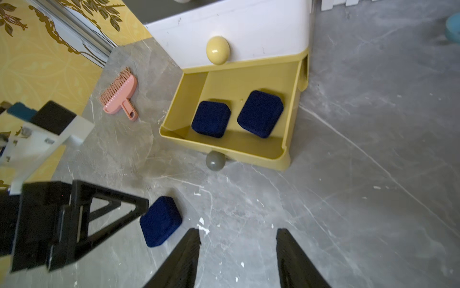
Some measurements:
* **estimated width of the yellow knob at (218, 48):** 2.8cm
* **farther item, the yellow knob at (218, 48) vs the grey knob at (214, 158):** the grey knob
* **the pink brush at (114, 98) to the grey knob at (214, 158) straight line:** 41.1cm
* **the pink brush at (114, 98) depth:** 45.6cm
